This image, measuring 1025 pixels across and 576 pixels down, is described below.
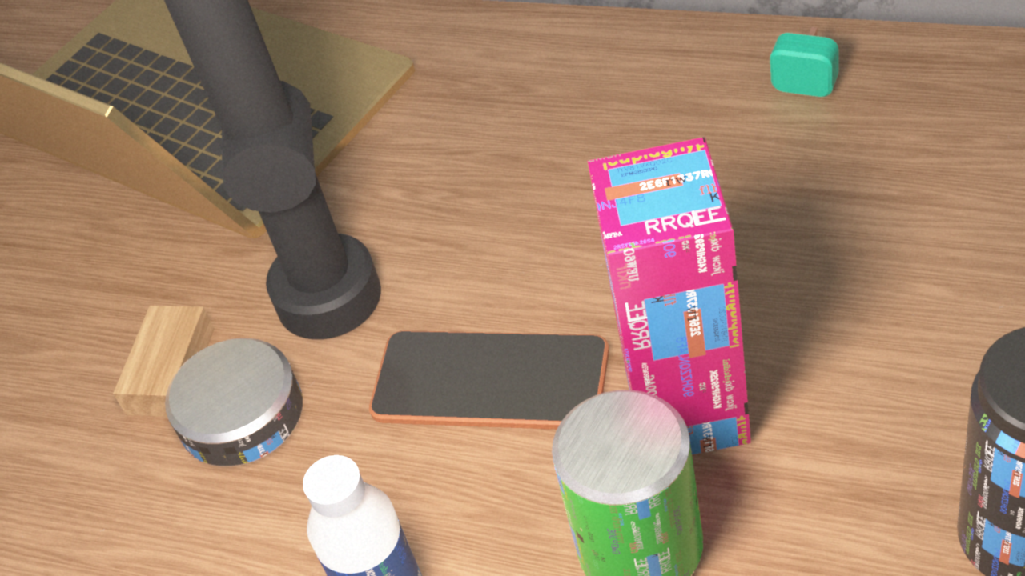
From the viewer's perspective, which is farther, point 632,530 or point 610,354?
point 610,354

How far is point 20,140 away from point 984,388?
2.673 feet

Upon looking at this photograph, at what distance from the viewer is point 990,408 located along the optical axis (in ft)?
2.40

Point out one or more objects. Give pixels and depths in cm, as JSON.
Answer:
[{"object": "can", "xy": [234, 402], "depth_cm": 95.9}, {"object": "bottle", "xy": [354, 523], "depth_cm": 78.9}]

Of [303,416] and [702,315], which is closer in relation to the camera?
[702,315]

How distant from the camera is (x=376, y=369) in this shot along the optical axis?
1.00 m

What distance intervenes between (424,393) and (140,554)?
0.20 m

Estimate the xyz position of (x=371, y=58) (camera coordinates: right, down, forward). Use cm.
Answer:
(-11.3, -18.5, 120.1)

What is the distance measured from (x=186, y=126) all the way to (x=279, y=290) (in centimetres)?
23.2

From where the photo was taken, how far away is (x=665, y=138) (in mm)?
1102

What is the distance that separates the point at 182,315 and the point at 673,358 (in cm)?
36.9

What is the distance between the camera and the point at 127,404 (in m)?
1.00

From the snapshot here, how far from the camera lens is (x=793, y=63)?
1.08m

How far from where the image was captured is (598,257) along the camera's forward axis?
1036mm

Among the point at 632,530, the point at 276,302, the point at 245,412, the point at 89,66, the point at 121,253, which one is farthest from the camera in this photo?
the point at 89,66

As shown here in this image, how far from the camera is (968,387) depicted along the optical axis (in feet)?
3.00

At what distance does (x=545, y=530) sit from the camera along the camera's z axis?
35.39 inches

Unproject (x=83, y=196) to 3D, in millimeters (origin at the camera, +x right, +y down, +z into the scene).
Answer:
(-335, -72, 1168)
